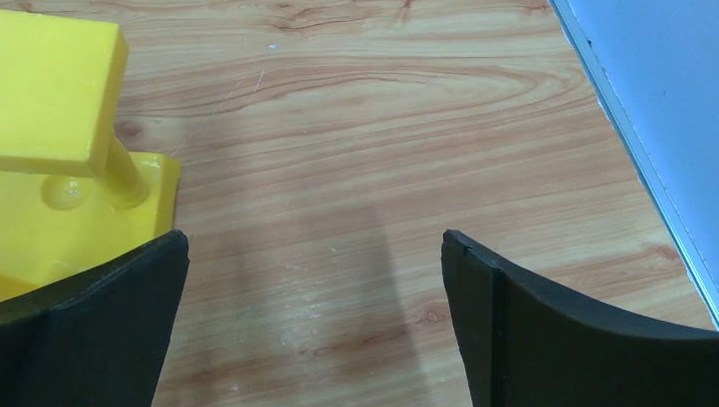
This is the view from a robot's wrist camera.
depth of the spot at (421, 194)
21cm
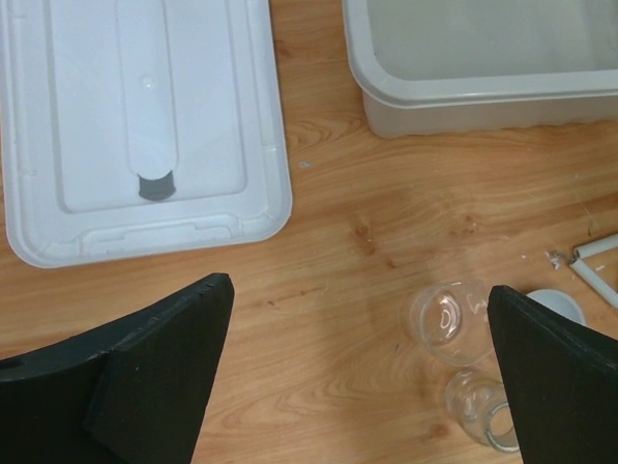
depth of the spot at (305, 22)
40cm
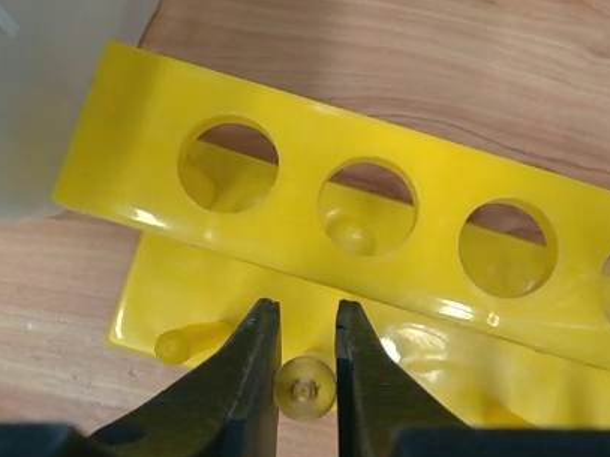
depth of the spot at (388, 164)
14cm
